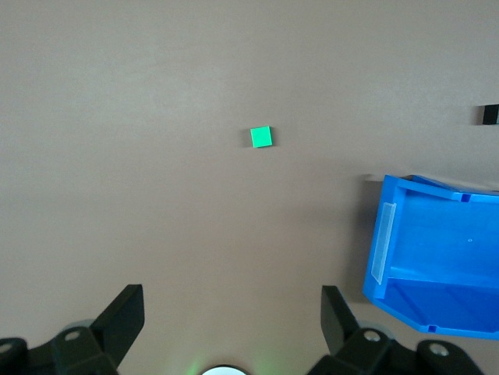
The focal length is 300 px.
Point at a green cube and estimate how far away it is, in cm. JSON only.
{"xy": [260, 134], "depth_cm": 54.7}
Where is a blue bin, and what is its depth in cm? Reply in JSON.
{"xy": [432, 273], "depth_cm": 58.7}
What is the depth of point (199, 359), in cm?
66.9
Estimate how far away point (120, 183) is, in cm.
59.6
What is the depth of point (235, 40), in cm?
53.2
